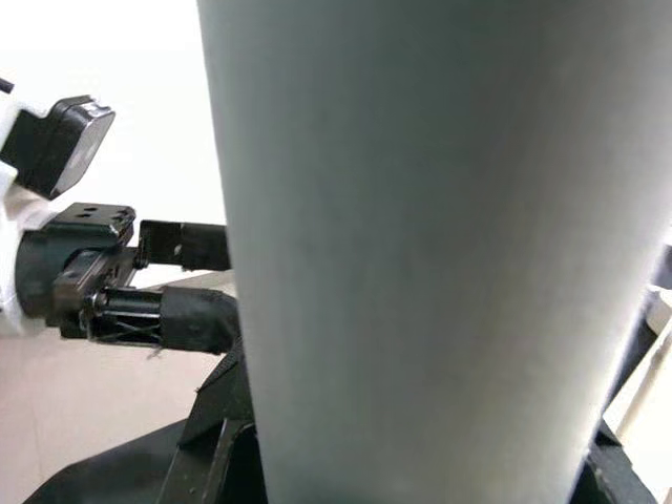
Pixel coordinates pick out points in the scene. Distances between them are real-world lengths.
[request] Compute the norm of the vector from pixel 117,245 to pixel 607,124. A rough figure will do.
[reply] 7 inches
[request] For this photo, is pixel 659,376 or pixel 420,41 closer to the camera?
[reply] Pixel 420,41
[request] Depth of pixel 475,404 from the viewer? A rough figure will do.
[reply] 2 inches
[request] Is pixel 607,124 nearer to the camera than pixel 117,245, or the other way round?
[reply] Pixel 607,124
